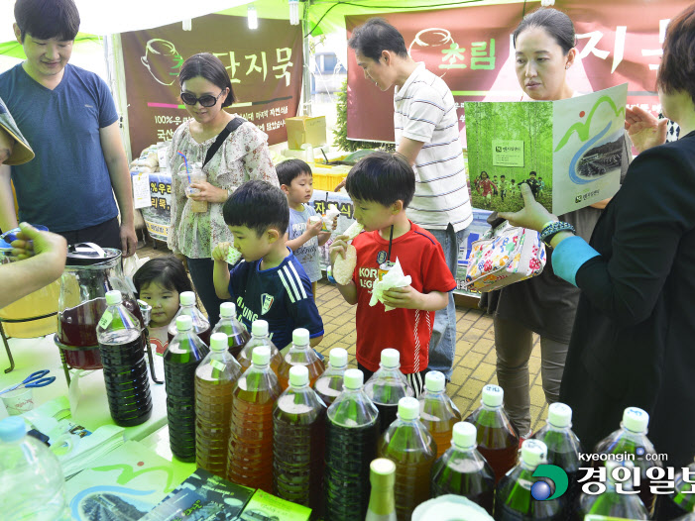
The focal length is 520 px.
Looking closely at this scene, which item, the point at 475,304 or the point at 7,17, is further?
the point at 475,304

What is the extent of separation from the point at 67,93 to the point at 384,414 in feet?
7.66

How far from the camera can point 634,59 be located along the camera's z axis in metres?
4.87

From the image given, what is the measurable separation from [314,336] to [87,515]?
0.97 meters

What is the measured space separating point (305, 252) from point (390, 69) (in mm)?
1293

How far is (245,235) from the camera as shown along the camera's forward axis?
2.02 meters

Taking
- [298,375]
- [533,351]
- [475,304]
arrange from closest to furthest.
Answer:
[298,375], [533,351], [475,304]

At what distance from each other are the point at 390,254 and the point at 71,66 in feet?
6.28

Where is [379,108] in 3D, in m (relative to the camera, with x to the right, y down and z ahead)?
(0.40, -1.93, 6.55)

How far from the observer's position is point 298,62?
737 centimetres

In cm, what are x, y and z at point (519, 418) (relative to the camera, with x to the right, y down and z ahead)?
(81, 75, 248)

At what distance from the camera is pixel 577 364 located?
1.48 metres

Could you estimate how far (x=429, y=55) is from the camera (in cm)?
600

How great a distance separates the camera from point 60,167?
8.26ft

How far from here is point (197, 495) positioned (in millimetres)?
1093

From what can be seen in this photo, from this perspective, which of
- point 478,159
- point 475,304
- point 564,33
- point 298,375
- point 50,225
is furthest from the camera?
point 475,304

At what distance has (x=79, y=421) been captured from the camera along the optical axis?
150 centimetres

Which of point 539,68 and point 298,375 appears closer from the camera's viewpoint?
point 298,375

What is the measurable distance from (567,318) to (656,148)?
1.07 m

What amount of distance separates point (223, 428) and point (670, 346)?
110 centimetres

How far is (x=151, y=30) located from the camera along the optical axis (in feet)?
19.1

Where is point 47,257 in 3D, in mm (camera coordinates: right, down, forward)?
(-809, -9, 1356)
